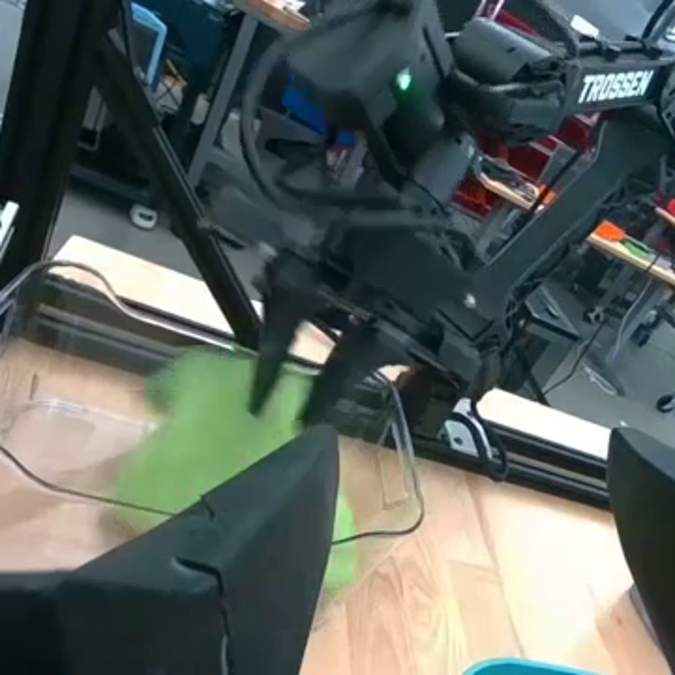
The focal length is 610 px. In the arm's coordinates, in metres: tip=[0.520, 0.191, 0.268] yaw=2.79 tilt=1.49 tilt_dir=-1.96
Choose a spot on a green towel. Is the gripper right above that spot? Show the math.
Green towel: pixel (212, 439)
Spot straight below the gripper: below the picture
Error right in the picture ≈ -0.061 m
Error up in the picture ≈ 0.195 m
Picture right, in the arm's axes = (cos(yaw), sin(yaw)) = (cos(2.79), sin(2.79)) = (-0.939, 0.344)
Picture up, in the arm's axes = (-sin(yaw), cos(yaw)) = (-0.344, -0.939)
Move = error right × picture right + error up × picture up = -0.061 × (-0.939, 0.344) + 0.195 × (-0.344, -0.939) = (-0.010, -0.204) m
Goal = tip + move = (0.520, 0.191) + (-0.010, -0.204) = (0.510, -0.013) m
Length of the move = √((-0.010)² + (-0.204)²) = 0.204 m
Lined up (within 0.02 m)? 0.204 ≥ 0.02, so no
